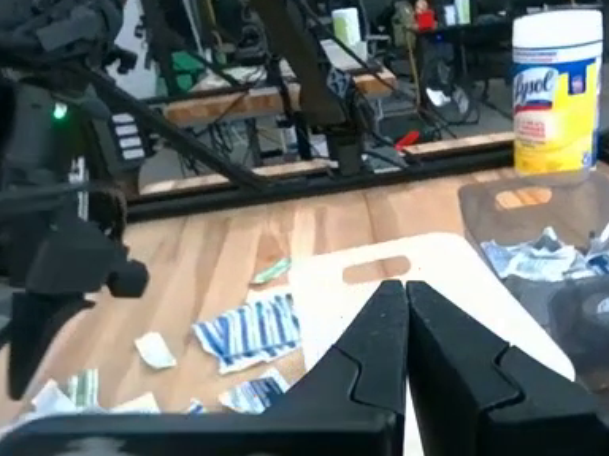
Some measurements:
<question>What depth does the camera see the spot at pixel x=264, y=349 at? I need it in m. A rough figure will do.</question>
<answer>0.44m</answer>
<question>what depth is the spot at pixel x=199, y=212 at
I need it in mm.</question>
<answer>782mm</answer>
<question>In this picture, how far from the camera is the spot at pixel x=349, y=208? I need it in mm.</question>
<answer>699mm</answer>
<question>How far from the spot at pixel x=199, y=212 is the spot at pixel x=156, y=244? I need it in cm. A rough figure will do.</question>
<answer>10cm</answer>
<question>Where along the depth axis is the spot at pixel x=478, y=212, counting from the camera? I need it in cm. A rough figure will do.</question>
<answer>49cm</answer>
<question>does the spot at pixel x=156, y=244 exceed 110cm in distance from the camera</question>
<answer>no</answer>
